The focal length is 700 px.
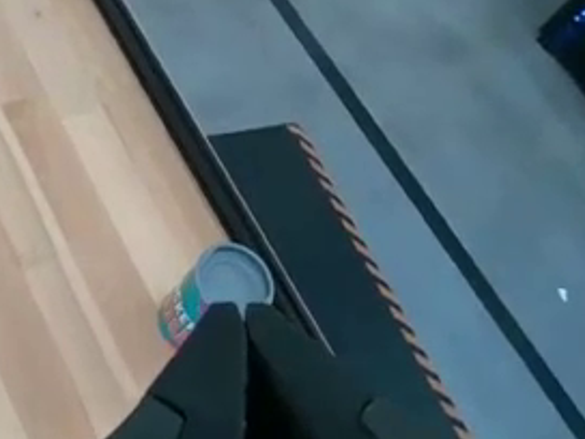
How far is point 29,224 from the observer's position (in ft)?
1.807

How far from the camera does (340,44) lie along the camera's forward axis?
2338 mm

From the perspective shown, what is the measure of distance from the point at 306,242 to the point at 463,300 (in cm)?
50.5

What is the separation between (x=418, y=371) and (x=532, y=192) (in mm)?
902

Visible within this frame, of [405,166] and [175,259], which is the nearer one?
[175,259]

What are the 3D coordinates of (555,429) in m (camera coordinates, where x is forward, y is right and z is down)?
(1.971, 0.677, 0.551)

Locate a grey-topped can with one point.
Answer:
[220, 289]

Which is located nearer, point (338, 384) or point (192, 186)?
point (338, 384)

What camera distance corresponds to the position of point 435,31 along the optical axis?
2.640 meters

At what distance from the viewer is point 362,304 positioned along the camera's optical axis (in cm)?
182.2

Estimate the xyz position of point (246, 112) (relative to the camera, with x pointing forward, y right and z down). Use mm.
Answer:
(1973, -135, -300)

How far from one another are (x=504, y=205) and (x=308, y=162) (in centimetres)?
71.6

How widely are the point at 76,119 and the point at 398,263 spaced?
1.457 metres

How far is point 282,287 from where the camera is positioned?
24.83 inches

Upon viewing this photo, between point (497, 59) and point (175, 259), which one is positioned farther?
point (497, 59)

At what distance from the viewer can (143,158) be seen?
64.2 centimetres

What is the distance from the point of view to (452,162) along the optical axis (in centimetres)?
231.0

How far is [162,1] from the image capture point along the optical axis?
2030 mm
